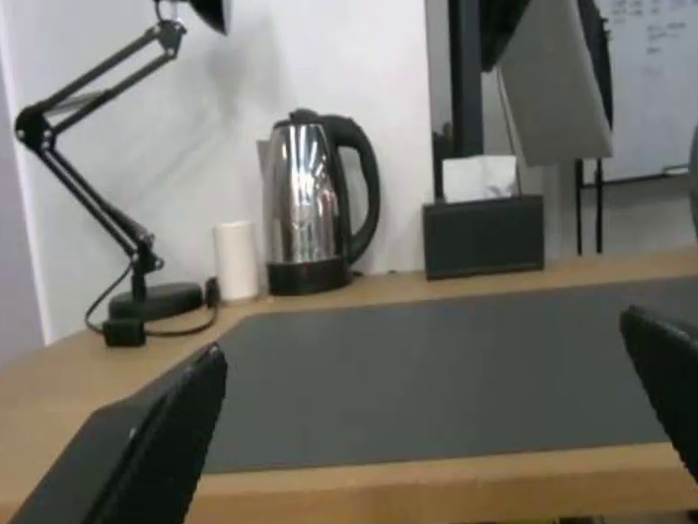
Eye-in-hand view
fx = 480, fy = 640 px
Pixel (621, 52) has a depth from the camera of 258.9 cm.
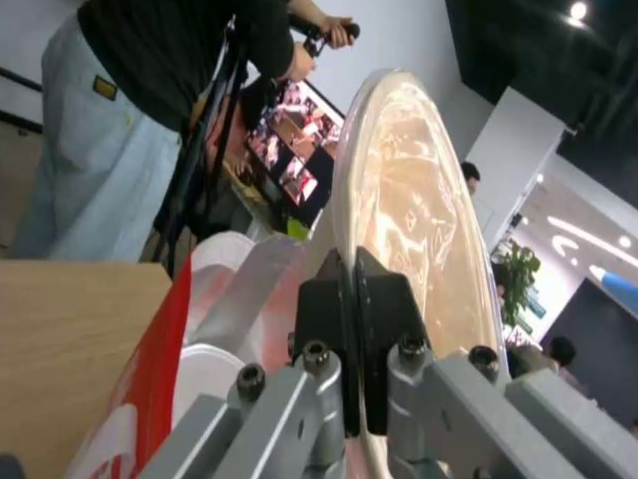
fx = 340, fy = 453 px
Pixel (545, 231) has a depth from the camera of 494.6 cm.
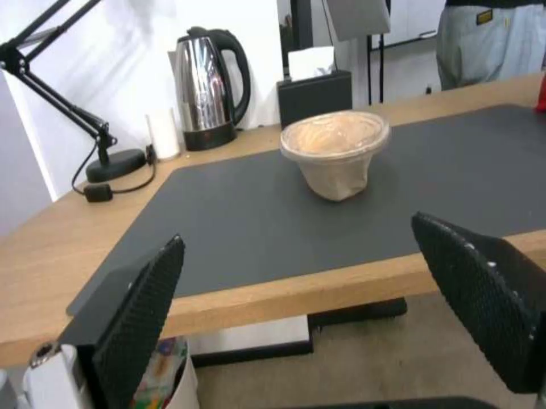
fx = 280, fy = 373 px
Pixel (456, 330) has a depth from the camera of 125.9 cm.
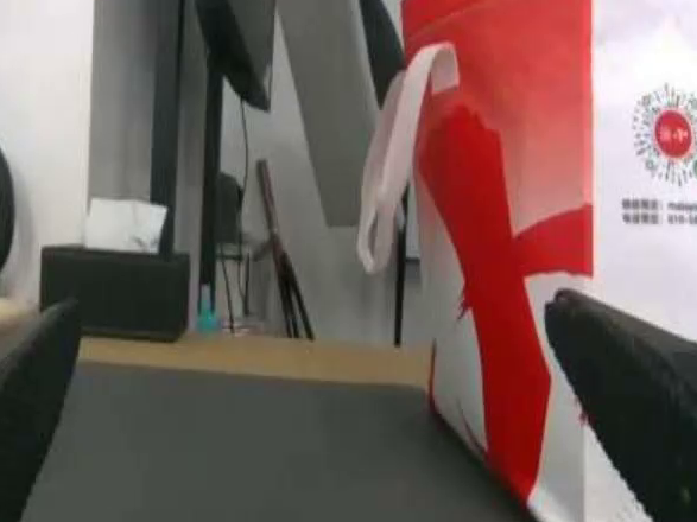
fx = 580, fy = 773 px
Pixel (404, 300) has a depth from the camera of 326.9 cm.
